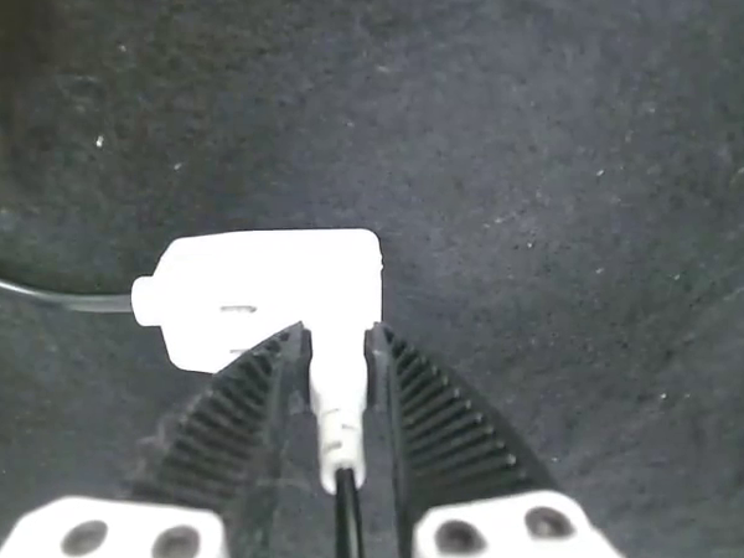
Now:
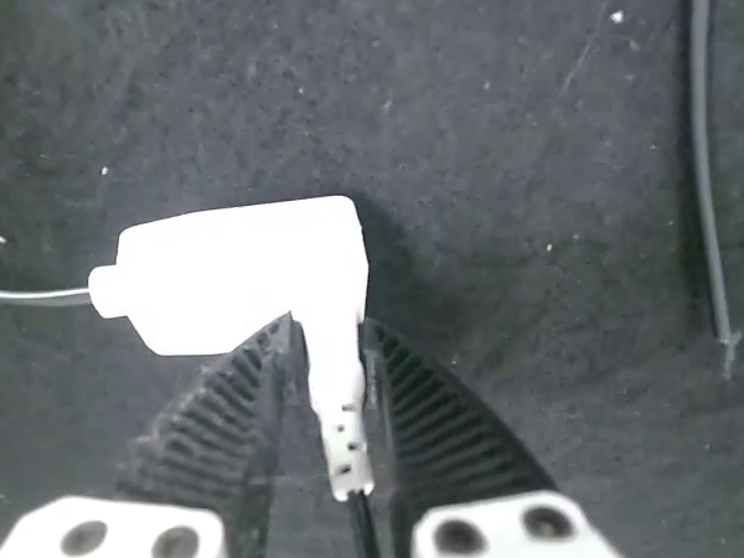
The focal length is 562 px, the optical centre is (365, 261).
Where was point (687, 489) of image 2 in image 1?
out of view
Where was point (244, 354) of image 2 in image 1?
on the gripper
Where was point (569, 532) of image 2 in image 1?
on the gripper
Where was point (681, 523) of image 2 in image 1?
out of view
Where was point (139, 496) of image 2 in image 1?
on the gripper
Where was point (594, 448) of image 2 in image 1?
out of view
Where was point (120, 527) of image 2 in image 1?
on the gripper
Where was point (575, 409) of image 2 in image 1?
out of view
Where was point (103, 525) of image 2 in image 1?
on the gripper
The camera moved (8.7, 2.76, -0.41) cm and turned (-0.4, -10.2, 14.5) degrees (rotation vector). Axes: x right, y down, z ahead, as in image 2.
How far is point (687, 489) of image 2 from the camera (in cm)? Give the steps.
Match in image 1: out of view, so can't triangulate
Estimated depth ≈ 16.8 cm
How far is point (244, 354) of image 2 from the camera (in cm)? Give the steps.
Match in image 1: it moves with the camera, so can't triangulate
Estimated depth ≈ 11.3 cm
